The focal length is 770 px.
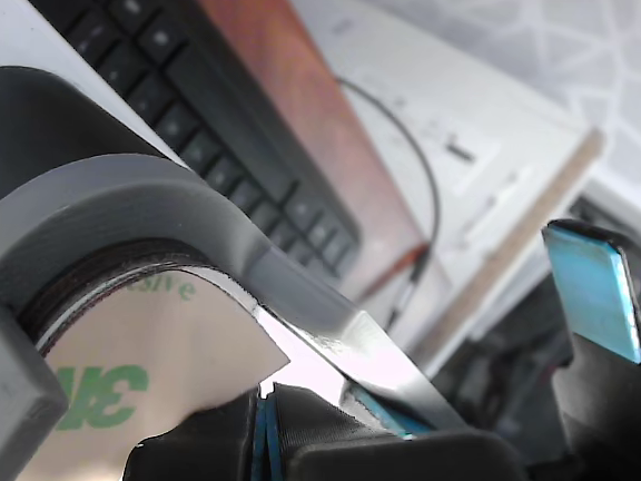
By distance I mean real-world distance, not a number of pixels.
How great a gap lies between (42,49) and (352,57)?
1.67 metres

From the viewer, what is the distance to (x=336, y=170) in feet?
2.31

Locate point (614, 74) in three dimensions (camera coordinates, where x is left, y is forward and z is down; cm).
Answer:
(-83.2, 198.2, -47.7)

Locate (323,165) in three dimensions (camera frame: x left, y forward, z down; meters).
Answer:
(-0.002, 0.685, -0.067)

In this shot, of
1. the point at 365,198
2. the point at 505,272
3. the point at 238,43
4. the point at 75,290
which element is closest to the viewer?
the point at 75,290

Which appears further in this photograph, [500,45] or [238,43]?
[500,45]

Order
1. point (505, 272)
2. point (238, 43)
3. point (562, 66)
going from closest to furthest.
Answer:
point (238, 43) → point (505, 272) → point (562, 66)

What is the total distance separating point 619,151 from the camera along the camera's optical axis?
193.0 cm

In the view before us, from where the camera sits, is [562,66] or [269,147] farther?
[562,66]

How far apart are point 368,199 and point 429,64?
1.08 metres

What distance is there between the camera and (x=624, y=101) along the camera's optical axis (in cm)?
196.2

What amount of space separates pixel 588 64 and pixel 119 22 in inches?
71.72

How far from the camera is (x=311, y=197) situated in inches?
27.38

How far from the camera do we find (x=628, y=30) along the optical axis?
2009mm

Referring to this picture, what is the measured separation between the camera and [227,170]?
0.59 m

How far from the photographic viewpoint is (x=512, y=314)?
2221mm

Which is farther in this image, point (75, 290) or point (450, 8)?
point (450, 8)

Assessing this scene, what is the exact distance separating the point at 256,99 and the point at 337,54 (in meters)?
1.24

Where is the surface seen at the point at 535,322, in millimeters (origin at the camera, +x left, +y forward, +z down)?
(-634, 2185, 240)

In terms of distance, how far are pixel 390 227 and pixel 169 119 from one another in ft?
1.23

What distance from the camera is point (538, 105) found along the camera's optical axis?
1737 millimetres

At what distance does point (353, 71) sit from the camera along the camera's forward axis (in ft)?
5.70

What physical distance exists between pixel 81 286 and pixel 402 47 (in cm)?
176.8
